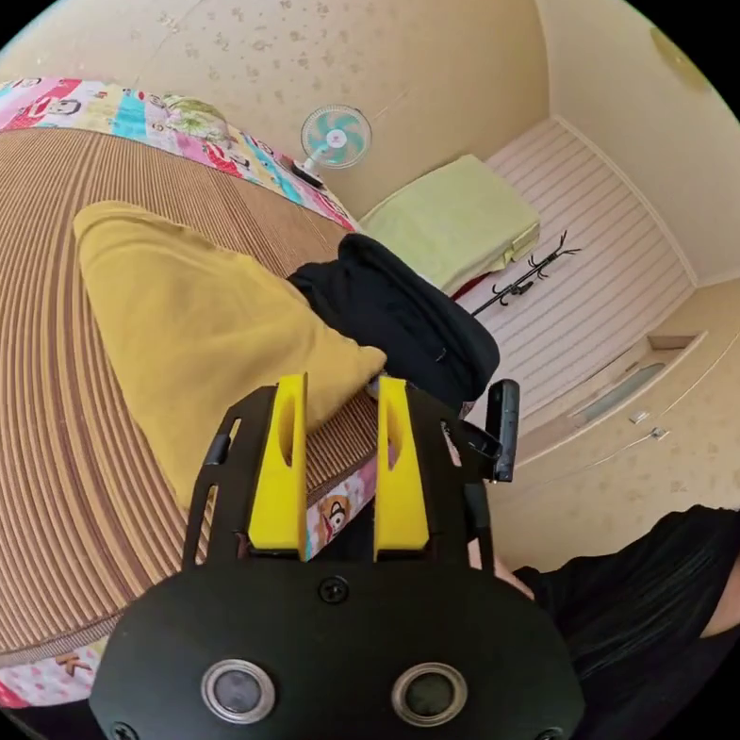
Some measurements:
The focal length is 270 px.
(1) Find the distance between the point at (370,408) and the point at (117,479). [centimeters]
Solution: 40.2 cm
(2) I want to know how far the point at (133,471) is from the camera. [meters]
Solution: 0.160 m
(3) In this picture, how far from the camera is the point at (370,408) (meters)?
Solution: 0.487 m
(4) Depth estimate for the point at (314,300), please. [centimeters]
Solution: 48.9 cm
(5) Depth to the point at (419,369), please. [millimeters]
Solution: 502 mm
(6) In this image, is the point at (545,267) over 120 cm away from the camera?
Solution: Yep
